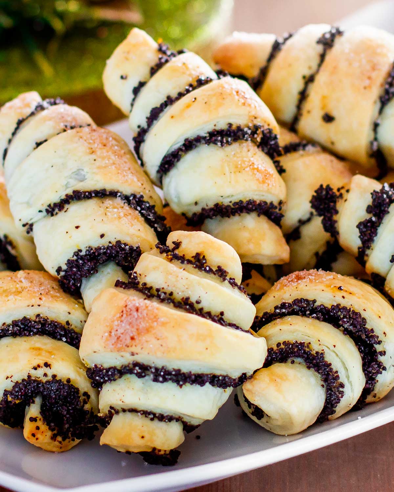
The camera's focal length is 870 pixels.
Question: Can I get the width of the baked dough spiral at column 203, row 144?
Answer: Approximately 34 mm.

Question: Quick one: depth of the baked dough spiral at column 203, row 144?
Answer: 220 mm from the camera.

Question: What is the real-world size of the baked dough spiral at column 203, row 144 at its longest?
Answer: About 70 mm.

